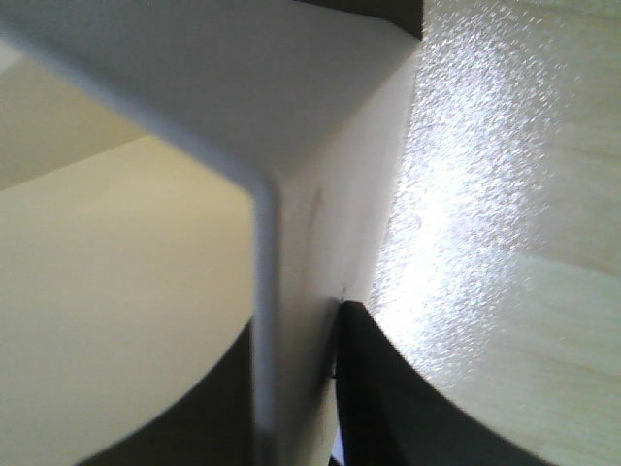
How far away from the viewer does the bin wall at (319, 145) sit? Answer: ~64 mm.
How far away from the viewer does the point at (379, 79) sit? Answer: ~105 mm.
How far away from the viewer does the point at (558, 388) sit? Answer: ~598 mm.
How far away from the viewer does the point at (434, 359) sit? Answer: ~626 mm.
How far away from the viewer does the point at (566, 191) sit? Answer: ~518 mm.
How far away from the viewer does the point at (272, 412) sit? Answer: ~89 mm.
